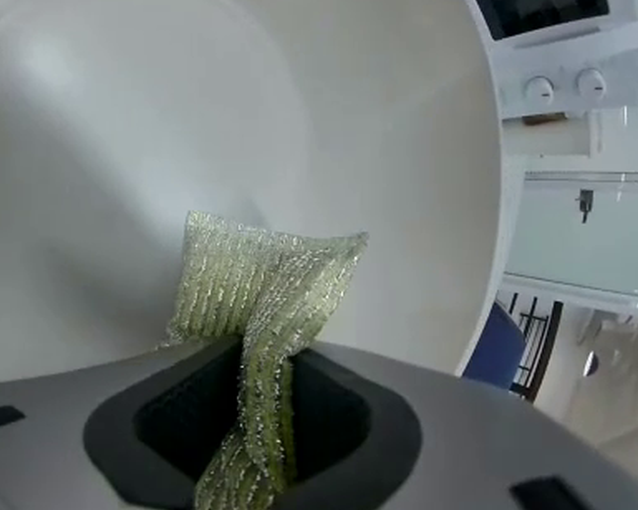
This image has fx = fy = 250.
Along the optical axis, the spot at pixel <405, 222> is offset behind the pan bowl @ <101, 86> by 6 centimetres.
The depth of the spot at pixel <381, 217> is 13 centimetres.
Measured from the camera, the spot at pixel <358, 14> is 10 centimetres away.
